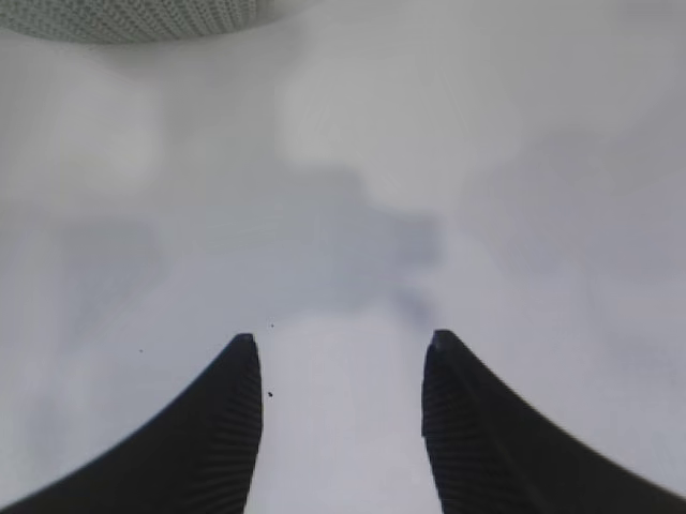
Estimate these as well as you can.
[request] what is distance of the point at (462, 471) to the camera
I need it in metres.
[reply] I'd estimate 0.091m.
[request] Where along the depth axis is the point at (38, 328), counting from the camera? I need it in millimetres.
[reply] Estimated at 225mm.
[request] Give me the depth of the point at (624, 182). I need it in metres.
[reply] Approximately 0.240m.
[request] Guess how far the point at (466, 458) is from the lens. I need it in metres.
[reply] Somewhere near 0.088m.
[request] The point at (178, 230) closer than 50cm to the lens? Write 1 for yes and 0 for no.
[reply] 1
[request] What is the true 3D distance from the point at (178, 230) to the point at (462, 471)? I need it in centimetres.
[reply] They're about 17.4cm apart.
